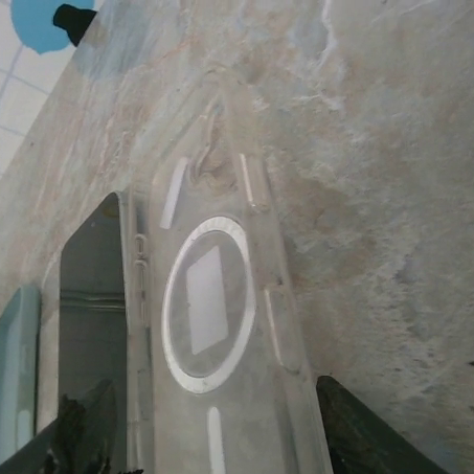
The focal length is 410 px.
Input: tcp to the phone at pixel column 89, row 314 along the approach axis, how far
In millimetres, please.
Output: approx. 87 mm
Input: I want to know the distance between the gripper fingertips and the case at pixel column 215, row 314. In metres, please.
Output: approx. 0.041 m
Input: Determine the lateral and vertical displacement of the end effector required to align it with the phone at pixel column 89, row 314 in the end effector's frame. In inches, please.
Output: left 2.3 in, then down 1.4 in
